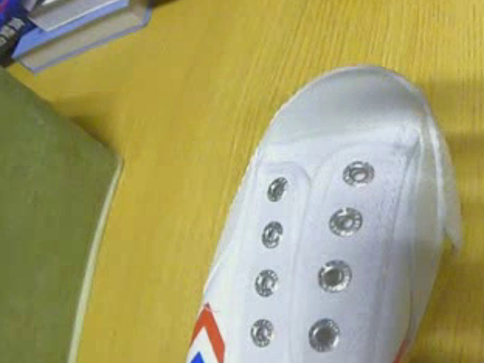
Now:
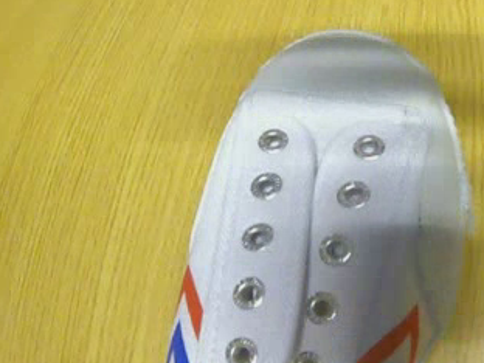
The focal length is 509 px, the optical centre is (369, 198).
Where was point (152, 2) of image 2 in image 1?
out of view
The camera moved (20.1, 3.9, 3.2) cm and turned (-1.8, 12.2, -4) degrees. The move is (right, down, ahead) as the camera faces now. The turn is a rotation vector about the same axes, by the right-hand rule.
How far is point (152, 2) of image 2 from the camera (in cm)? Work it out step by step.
Same point in image 1: out of view, so can't triangulate
Depth by eye ~ 25.0 cm
